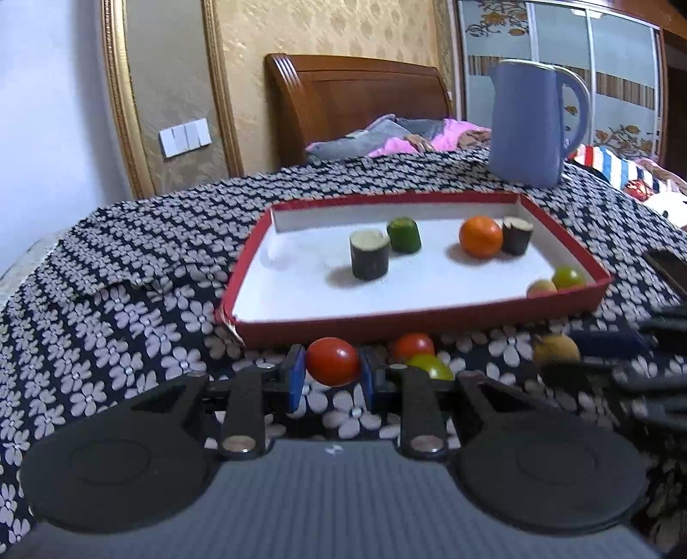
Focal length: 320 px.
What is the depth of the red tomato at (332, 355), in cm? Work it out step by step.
Actual size ≈ 2.1 cm
Edge pixels: (332, 337), (332, 386)
Size in pixels = 386 - 337 = 49 px
Distance from the camera = focal length · actual size / size in pixels = 320 · 2.1 / 49 = 13.7 cm
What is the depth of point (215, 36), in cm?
79.1
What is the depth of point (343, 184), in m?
0.513
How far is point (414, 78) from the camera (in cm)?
178.1
